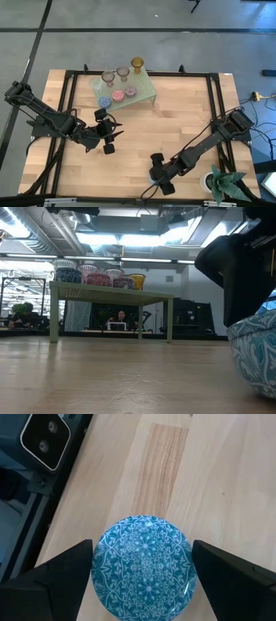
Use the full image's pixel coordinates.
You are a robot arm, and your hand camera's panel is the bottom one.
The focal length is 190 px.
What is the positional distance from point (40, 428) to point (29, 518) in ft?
0.253

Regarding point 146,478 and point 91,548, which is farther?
point 146,478

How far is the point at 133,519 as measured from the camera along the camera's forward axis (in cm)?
11.0

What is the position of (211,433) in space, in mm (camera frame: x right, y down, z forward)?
(63, -73, 164)

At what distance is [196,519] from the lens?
0.149m

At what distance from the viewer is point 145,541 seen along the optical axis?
10.3cm

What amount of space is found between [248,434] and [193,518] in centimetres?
8.6

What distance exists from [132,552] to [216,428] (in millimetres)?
136

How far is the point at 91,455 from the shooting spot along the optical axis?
0.172 metres

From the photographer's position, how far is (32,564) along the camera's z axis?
6.18 inches

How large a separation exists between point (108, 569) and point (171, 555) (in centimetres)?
3.5

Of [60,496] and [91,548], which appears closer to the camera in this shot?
[91,548]

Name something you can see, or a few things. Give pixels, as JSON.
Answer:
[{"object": "round teal patterned glass holder", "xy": [144, 564]}]

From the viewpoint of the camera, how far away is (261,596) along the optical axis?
0.202ft

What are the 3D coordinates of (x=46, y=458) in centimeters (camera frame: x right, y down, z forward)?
(-7.2, -4.7, 14.3)

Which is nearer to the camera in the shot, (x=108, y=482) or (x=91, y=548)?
(x=91, y=548)

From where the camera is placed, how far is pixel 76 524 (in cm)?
15.8

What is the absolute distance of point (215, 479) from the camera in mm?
155
